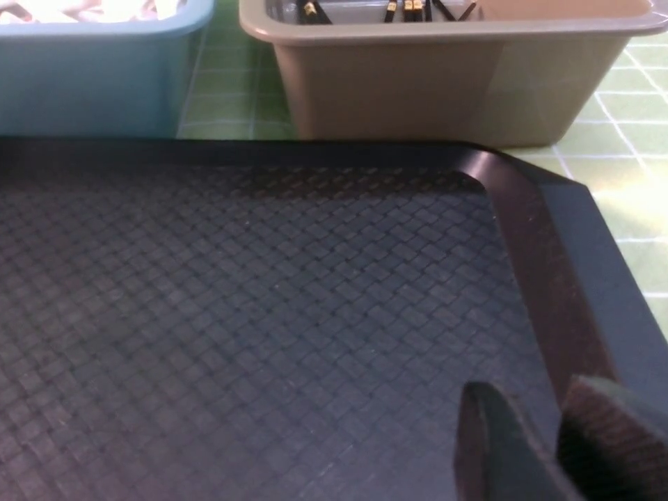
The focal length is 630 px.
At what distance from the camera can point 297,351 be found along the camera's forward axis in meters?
0.278

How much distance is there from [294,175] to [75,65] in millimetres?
134

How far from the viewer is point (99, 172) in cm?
37.5

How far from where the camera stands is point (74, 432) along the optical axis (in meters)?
0.245

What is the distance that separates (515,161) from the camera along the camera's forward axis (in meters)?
0.356

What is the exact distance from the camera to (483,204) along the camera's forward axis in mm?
359

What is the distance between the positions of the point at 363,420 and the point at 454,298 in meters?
0.082

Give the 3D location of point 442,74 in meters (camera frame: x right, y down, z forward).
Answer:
(0.058, -0.094, 0.344)

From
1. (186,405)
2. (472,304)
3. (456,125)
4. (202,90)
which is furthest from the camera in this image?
(202,90)

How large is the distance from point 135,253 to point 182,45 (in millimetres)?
119

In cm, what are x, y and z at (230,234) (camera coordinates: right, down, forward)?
(-5.6, -0.9, 33.7)

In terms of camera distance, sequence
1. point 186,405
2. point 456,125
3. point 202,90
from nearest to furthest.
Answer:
point 186,405 < point 456,125 < point 202,90

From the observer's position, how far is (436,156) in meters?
0.381

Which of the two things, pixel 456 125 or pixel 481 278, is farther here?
pixel 456 125

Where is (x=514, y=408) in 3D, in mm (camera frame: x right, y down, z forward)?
(28, 25, 100)

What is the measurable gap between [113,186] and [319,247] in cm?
13.2

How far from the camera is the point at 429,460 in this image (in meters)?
0.239

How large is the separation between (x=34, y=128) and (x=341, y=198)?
0.192 metres

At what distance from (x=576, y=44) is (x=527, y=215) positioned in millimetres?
93

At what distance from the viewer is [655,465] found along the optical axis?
8.8 cm

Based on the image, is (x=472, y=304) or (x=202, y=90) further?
(x=202, y=90)

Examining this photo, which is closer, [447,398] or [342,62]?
[447,398]

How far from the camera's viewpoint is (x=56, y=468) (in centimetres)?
23.3
